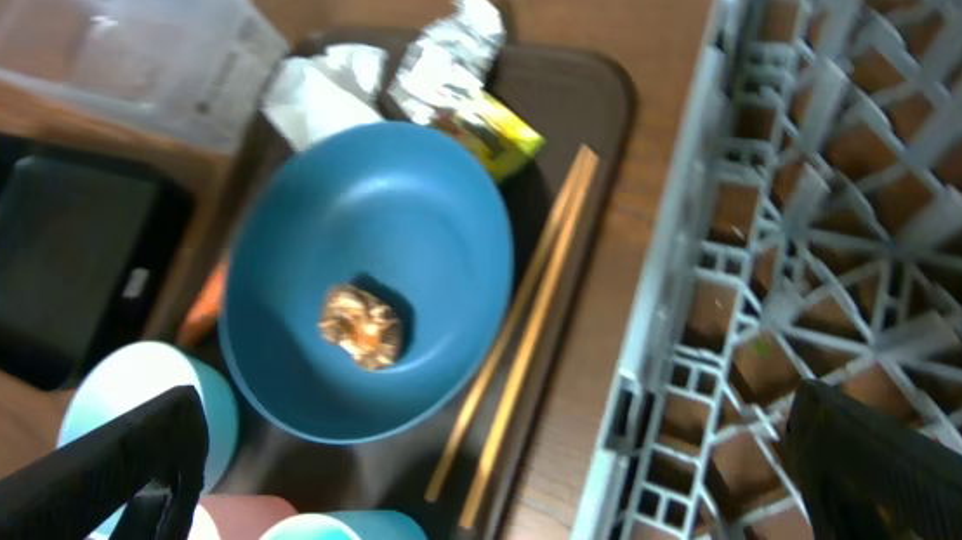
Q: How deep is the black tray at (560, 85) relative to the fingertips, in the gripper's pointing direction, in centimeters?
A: 33.2
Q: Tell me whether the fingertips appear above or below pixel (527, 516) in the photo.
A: above
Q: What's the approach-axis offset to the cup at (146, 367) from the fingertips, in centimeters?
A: 24.4
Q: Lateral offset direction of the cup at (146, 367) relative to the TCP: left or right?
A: left
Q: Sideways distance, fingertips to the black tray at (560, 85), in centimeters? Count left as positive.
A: -3.9
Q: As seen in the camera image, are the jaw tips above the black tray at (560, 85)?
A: no
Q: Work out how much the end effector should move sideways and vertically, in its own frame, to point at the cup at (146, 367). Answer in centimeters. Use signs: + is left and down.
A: 25.3, 18.5
